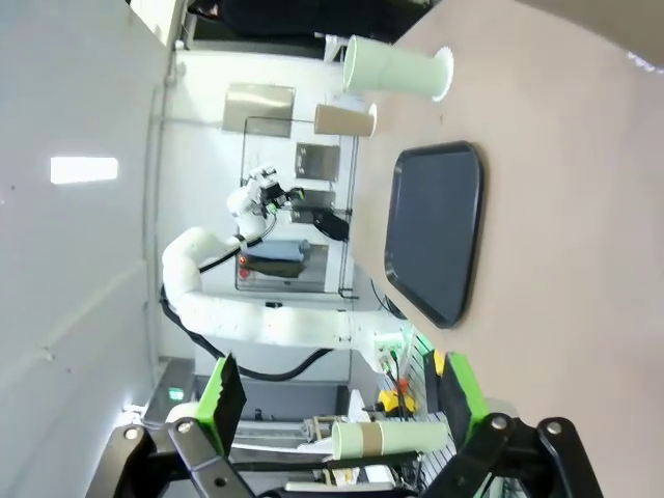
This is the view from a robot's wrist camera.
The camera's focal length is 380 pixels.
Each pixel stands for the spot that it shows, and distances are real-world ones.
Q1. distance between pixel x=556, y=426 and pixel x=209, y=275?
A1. 15 feet

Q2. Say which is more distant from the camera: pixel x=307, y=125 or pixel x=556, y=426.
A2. pixel x=307, y=125

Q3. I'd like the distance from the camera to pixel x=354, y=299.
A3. 15 feet

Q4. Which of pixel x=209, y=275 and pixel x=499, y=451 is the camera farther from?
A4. pixel x=209, y=275

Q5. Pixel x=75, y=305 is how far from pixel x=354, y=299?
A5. 10 feet

